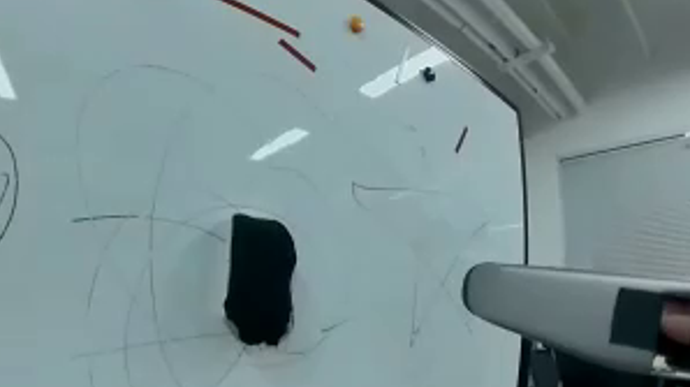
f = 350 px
Prompt: How wide do my fingers need to spread to hold the black felt eraser? No need to be exact. Reply in plain English.
Response: I'd say 6 centimeters.

Prompt: What's the overall length of the black felt eraser? No need to be exact. Reply in plain English.
Response: About 13 centimeters.

Prompt: I want to know how far the black felt eraser is from the camera. No need to be exact. Reply in plain English.
Response: Somewhere near 36 centimeters.

